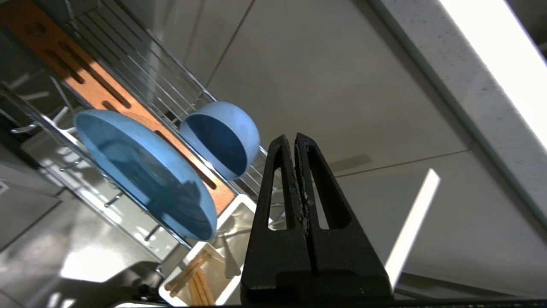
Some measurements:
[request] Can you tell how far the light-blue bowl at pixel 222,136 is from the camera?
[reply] 400 mm
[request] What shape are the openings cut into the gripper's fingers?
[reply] Roughly triangular, tapering toward the tips
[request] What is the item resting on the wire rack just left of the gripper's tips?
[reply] A blue bowl
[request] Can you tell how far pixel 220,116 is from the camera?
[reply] 364 mm
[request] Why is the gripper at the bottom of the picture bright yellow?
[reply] It isn't yellow; it's black.
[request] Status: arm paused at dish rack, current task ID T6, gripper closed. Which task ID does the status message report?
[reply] T6
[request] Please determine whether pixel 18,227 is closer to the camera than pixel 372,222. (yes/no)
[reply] no
